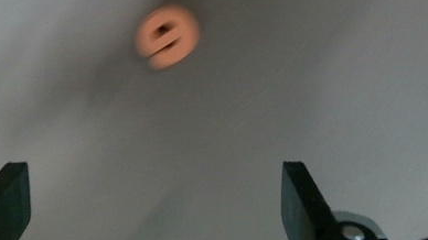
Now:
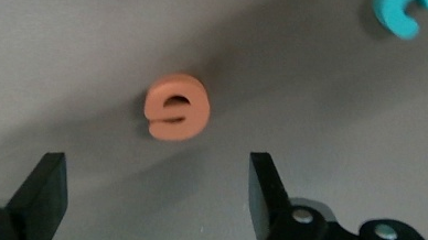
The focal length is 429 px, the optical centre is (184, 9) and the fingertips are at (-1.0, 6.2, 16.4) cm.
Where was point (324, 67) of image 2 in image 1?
out of view
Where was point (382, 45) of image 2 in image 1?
out of view
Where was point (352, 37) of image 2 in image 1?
out of view
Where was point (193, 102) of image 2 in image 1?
[180, 24]
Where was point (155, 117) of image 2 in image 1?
[149, 52]
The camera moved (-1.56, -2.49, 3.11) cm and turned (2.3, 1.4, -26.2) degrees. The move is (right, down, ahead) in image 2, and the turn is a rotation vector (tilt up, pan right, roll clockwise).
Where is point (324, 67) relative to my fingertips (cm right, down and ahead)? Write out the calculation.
Match in image 1: out of view, so can't triangulate
Depth ≈ 17.1 cm
Right of the camera = (x - centre x) × depth / focal length = (324 - 184) × 17.1 / 429 = 5.6 cm
Down from the camera = (y - centre y) × depth / focal length = (67 - 9) × 17.1 / 429 = 2.3 cm
From the fingertips = (right, down, depth) - fingertips = (5.6, 2.3, 17.1) - (-1.0, 6.2, 16.4) = (6.6, -3.9, 0.7) cm
Would closing now pinch that exact spot? no
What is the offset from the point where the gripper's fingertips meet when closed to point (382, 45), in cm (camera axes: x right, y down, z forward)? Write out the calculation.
Match in image 1: out of view, so can't triangulate
Depth ≈ 17.0 cm
Right of the camera = (x - centre x) × depth / focal length = (382 - 184) × 17.0 / 429 = 7.8 cm
Down from the camera = (y - centre y) × depth / focal length = (45 - 9) × 17.0 / 429 = 1.4 cm
From the fingertips = (right, down, depth) - fingertips = (7.8, 1.4, 17.0) - (-1.0, 6.2, 16.4) = (8.8, -4.8, 0.6) cm
Would closing now pinch that exact spot? no
